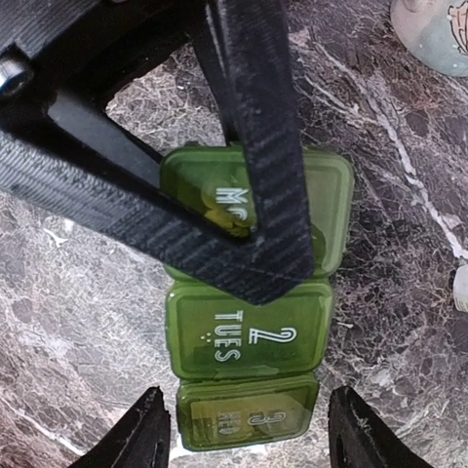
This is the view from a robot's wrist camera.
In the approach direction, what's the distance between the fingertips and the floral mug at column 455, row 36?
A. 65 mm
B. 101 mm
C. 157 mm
B. 101 mm

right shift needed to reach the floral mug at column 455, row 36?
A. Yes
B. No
A. Yes

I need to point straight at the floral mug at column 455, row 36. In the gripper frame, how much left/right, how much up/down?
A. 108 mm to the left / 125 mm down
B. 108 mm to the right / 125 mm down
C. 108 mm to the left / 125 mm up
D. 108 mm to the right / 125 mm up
D. 108 mm to the right / 125 mm up

